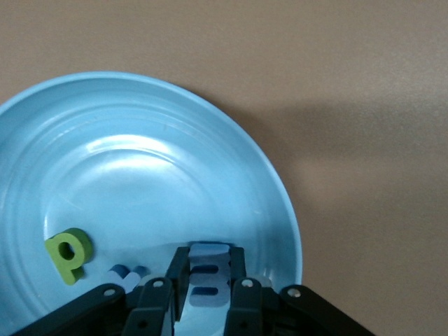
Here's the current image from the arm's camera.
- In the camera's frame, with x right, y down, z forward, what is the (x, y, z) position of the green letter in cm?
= [-9.8, 4.9, 17.0]
